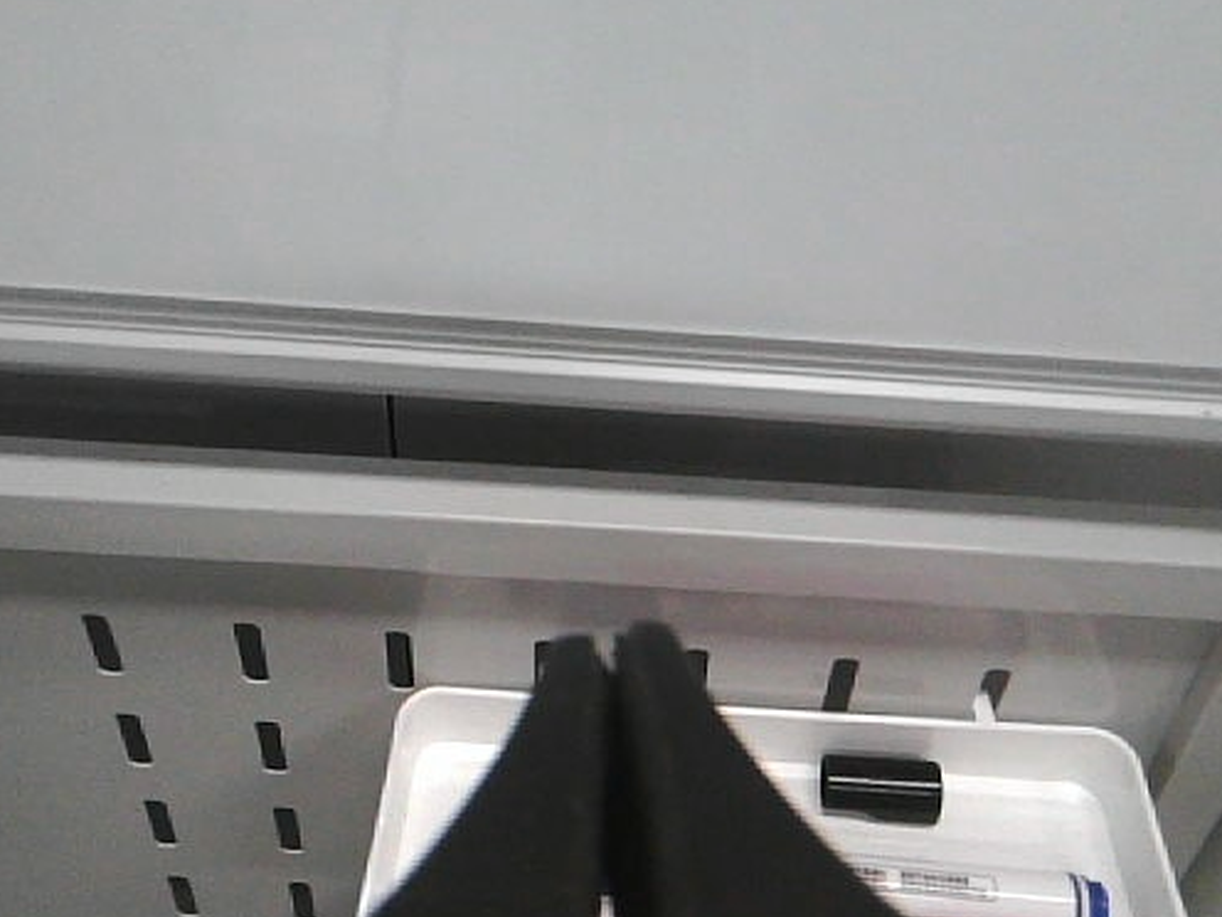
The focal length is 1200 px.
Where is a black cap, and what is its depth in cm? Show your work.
Pixel: (878, 785)
Opposite edges: (819, 781), (942, 795)
Apparent size = √((942 - 819)² + (795 - 781)²) = 124 px
Real size ≈ 3.3 cm
Depth = focal length × real size / apparent size = 1200 × 3.3 / 124 = 31.9 cm
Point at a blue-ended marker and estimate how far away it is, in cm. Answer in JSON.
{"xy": [1006, 896], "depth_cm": 30.5}
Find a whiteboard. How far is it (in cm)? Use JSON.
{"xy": [612, 52], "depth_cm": 21.6}
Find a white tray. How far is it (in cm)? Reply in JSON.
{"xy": [1031, 775], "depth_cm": 33.8}
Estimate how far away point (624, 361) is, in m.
0.257
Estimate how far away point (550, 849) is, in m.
0.077
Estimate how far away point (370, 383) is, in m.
0.259
